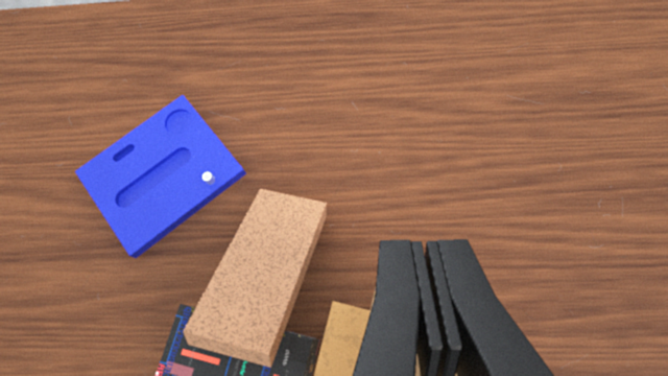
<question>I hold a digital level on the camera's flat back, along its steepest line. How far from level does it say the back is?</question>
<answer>20 degrees.</answer>
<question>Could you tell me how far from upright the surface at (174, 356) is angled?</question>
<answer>90 degrees.</answer>
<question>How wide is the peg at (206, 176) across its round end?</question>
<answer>8 mm.</answer>
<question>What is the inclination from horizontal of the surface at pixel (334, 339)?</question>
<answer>0 degrees.</answer>
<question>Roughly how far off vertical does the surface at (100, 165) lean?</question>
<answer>90 degrees.</answer>
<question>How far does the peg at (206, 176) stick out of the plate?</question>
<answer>9 mm.</answer>
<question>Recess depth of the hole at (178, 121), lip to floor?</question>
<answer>4 mm.</answer>
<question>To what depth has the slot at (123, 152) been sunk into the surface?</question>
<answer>6 mm.</answer>
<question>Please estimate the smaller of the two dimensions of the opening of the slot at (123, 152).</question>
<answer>8 mm.</answer>
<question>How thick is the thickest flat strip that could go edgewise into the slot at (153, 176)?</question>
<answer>17 mm.</answer>
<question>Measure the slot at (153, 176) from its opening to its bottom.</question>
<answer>5 mm.</answer>
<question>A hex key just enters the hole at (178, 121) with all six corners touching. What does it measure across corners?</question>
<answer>24 mm.</answer>
